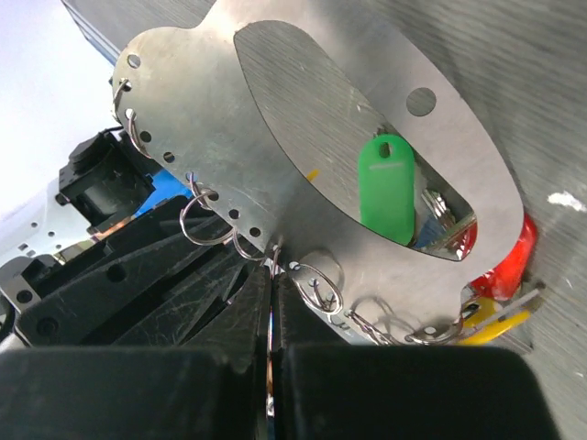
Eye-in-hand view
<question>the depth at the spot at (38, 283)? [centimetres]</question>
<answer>Roughly 17.0 centimetres.</answer>
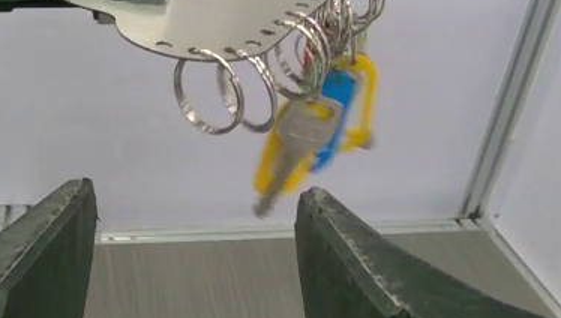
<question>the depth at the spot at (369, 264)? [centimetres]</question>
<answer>Roughly 9.7 centimetres.</answer>
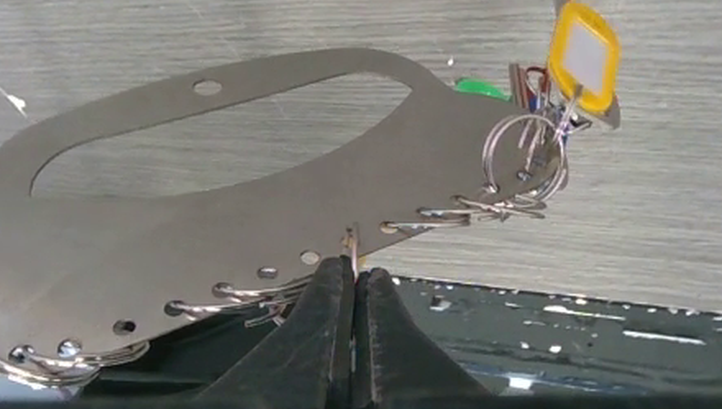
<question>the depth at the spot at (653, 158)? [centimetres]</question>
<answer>Roughly 31.1 centimetres.</answer>
